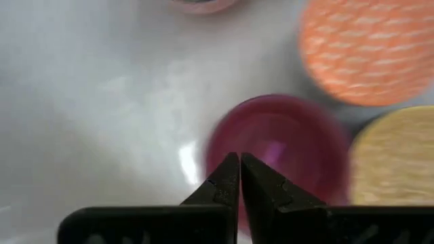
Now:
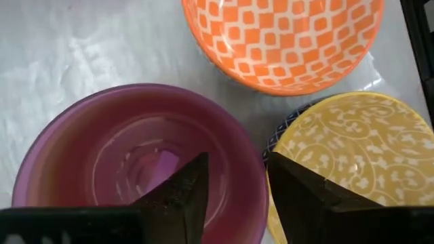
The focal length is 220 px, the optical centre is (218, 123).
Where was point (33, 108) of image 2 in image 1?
[193, 109]
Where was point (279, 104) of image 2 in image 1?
[366, 116]
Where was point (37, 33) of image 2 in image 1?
[200, 62]
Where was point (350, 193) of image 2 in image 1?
on the gripper
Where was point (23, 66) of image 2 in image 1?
[190, 82]
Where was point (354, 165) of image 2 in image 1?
out of view
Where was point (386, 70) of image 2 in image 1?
out of view
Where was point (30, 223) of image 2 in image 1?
on the gripper
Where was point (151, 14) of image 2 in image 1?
[271, 49]
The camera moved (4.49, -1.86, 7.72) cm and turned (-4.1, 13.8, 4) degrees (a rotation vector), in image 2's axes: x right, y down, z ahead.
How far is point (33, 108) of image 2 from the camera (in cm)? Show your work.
Match in image 1: (193, 109)
Lens distortion: small
Corrected for the turn = (193, 109) rotated by (4.1, -13.8, -4) degrees = (135, 96)
Parallax in x = 135 - 33 = 102 px
Pixels from centre = 135 - 218 = -83 px
Depth = (focal length * move right - pixels from centre * move ahead) / parallax = (220 * 4.49 - (-83) * 7.72) / 102 = (987.8 - (-640.76)) / 102 = 1628.56 / 102 = 16.0 cm
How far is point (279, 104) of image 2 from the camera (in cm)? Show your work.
Match in image 1: (366, 116)
Lens distortion: small
Corrected for the turn = (366, 116) rotated by (4.1, -13.8, -4) degrees = (298, 94)
Parallax in x = 298 - 279 = 19 px
Pixels from centre = 298 - 218 = 80 px
Depth = (focal length * move right - pixels from centre * move ahead) / parallax = (220 * 4.49 - 80 * 7.72) / 19 = (987.8 - 617.6) / 19 = 370.2 / 19 = 19.5 cm
